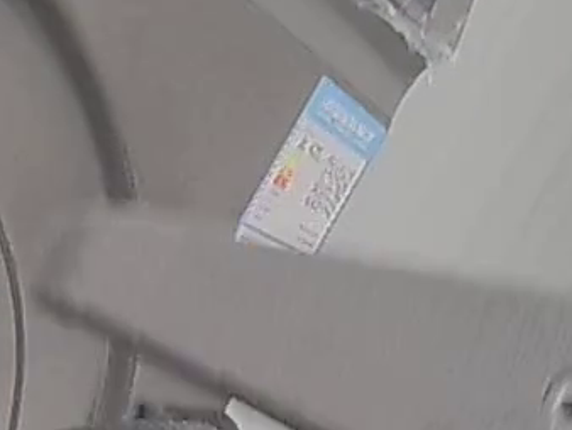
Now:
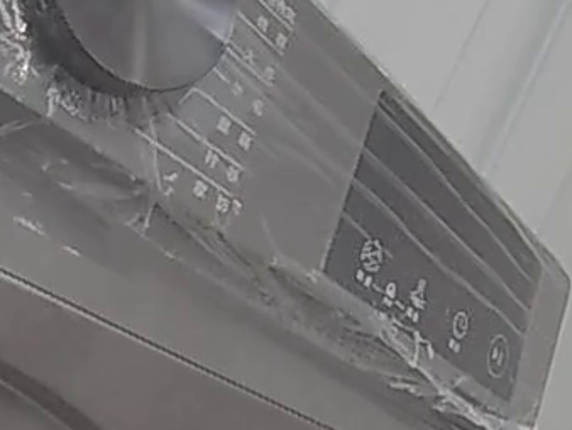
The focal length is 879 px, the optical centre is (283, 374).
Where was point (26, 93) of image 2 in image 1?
out of view
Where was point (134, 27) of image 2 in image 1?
out of view
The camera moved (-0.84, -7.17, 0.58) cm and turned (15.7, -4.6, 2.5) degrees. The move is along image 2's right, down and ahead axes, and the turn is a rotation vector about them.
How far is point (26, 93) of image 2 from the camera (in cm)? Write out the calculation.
Same point in image 1: out of view, so can't triangulate
Depth ≈ 20.4 cm
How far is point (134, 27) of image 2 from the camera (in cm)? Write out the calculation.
Same point in image 1: out of view, so can't triangulate
Depth ≈ 20.8 cm
